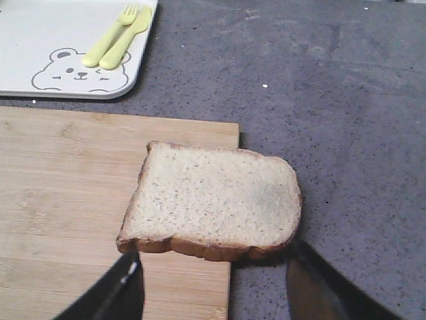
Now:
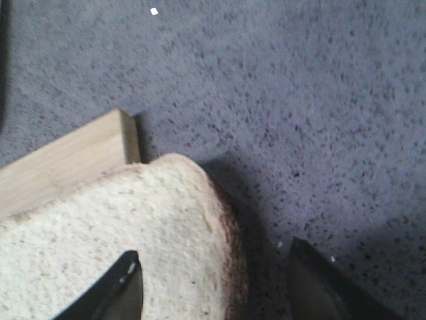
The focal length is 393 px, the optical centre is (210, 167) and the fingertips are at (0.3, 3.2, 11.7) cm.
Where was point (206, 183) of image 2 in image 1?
[295, 178]
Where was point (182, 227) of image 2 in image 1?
[277, 191]
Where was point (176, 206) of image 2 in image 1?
[275, 181]
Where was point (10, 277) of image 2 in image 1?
[162, 171]
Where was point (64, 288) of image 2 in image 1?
[200, 189]
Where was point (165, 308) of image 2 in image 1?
[260, 219]
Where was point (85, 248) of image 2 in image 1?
[217, 177]
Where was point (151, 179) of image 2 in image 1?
[263, 163]
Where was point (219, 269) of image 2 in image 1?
[293, 214]
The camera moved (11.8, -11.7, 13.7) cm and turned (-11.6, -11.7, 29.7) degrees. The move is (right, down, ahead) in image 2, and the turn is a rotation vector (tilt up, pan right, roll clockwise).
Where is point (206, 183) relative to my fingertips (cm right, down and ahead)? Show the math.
In image 1: (295, 178)
Lens distortion: small
Corrected for the turn = (295, 178) rotated by (11.6, 11.7, -29.7) degrees = (356, 29)
Parallax in y = 29 - 183 = -154 px
Pixels from centre = 29 - 167 = -138 px
Depth = (focal length * move down - pixels from centre * move ahead) / parallax = (393 * (-11.7) - (-138) * 13.7) / (-154) = (-4598.1 - (-1890.6)) / (-154) = -2707.5 / (-154) = 17.6 cm
Right of the camera = (x - centre x) * depth / focal length = (206 - 210) * 17.6 / 393 = -0.2 cm
Down from the camera = (y - centre y) * depth / focal length = (183 - 167) * 17.6 / 393 = 0.7 cm
From the fingertips = (right, down, depth) - fingertips = (-0.2, 0.7, 17.6) - (0.3, 3.2, 11.7) = (-0.5, -2.5, 5.9) cm
Between the fingers? no
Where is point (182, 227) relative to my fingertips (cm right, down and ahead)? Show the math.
In image 1: (277, 191)
Lens distortion: small
Corrected for the turn = (277, 191) rotated by (11.6, 11.7, -29.7) degrees = (345, 52)
Parallax in y = 52 - 227 = -175 px
Pixels from centre = 52 - 167 = -115 px
Depth = (focal length * move down - pixels from centre * move ahead) / parallax = (393 * (-11.7) - (-115) * 13.7) / (-175) = (-4598.1 - (-1575.5)) / (-175) = -3022.6 / (-175) = 17.3 cm
Right of the camera = (x - centre x) * depth / focal length = (182 - 210) * 17.3 / 393 = -1.2 cm
Down from the camera = (y - centre y) * depth / focal length = (227 - 167) * 17.3 / 393 = 2.6 cm
From the fingertips = (right, down, depth) - fingertips = (-1.2, 2.6, 17.3) - (0.3, 3.2, 11.7) = (-1.5, -0.6, 5.6) cm
Between the fingers? no
